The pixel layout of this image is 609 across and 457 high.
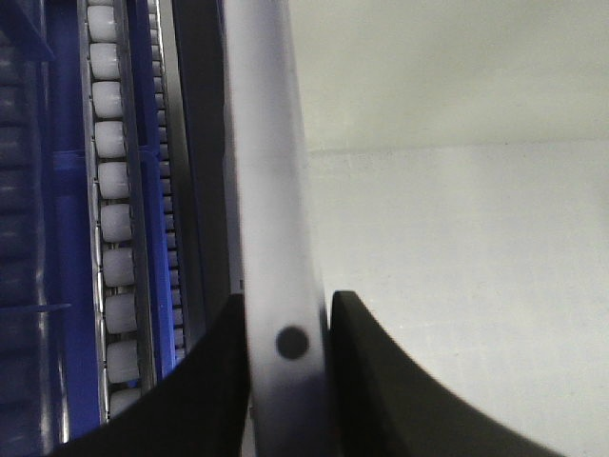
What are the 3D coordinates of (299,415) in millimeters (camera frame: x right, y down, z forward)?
(1, 38, 86)

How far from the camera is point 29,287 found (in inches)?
13.69

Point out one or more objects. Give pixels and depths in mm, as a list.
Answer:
- roller track (114, 219): 378 mm

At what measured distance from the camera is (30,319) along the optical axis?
34.0 centimetres

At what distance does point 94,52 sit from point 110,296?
0.22 meters

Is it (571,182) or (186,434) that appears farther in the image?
(571,182)

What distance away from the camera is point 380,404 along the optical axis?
0.07 metres

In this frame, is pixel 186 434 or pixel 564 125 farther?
pixel 564 125

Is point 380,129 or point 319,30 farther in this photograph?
point 380,129

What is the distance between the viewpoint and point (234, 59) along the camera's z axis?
0.10 m

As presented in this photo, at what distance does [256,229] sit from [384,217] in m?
0.24

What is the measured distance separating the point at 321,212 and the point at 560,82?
0.16 m

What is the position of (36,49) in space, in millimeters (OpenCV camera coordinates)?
(-214, -132, 395)

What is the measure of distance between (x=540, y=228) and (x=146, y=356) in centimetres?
29.1

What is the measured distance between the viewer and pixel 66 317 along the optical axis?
35.5 centimetres

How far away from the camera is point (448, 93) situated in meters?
0.27

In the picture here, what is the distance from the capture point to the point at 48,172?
14.58 inches

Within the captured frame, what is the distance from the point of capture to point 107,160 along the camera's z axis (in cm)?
40.0
